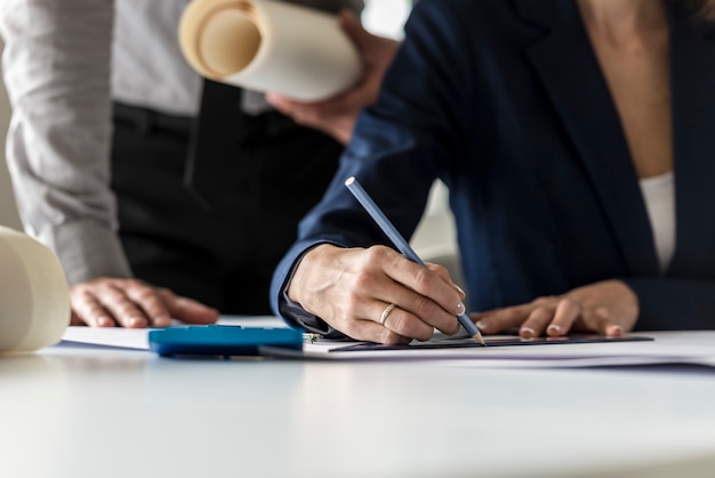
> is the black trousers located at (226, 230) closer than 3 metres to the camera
yep
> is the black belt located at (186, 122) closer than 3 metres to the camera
yep
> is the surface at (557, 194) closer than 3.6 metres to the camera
yep
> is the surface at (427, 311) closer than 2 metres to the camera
yep
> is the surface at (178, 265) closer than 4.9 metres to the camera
yep
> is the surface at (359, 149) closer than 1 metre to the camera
nope
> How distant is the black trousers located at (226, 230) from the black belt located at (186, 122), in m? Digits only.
0.17
